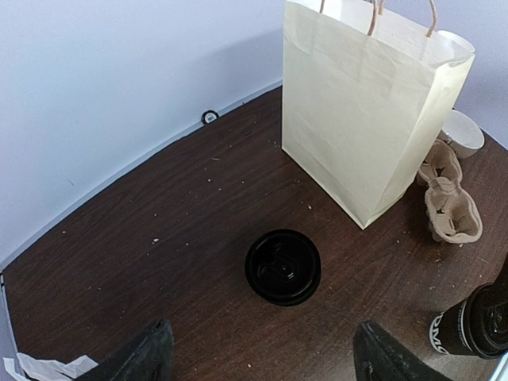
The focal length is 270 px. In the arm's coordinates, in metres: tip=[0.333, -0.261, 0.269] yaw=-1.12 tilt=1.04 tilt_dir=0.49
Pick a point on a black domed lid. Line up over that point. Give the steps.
Black domed lid: pixel (282, 263)
Going straight down, the gripper lands at: (276, 356)
Error right in the image: about 0.009 m
Error up in the image: about 0.110 m
Image right, in the arm's axes = (cos(yaw), sin(yaw)) = (cos(-1.12), sin(-1.12)) = (0.436, -0.900)
Image up, in the arm's axes = (-sin(yaw), cos(yaw)) = (0.900, 0.436)
Move = error right * image right + error up * image up = 0.009 * (0.436, -0.900) + 0.110 * (0.900, 0.436) = (0.103, 0.040) m
Target = tip + move = (0.333, -0.261) + (0.103, 0.040) = (0.436, -0.221) m
Distance to move = sqrt(0.103^2 + 0.040^2) = 0.110 m
Lined up before the move (within 0.02 m)? 0.110 >= 0.02, so no
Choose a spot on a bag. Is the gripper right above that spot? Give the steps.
Bag: pixel (373, 86)
Going straight down, the gripper lands at: (276, 356)
Error right in the image: about 0.102 m
Error up in the image: about 0.206 m
Image right, in the arm's axes = (cos(yaw), sin(yaw)) = (cos(-1.12), sin(-1.12)) = (0.436, -0.900)
Image up, in the arm's axes = (-sin(yaw), cos(yaw)) = (0.900, 0.436)
Move = error right * image right + error up * image up = 0.102 * (0.436, -0.900) + 0.206 * (0.900, 0.436) = (0.230, -0.002) m
Target = tip + move = (0.333, -0.261) + (0.230, -0.002) = (0.563, -0.263) m
Distance to move = sqrt(0.230^2 + (-0.002)^2) = 0.230 m
Lined up (within 0.02 m)? 0.230 >= 0.02, so no
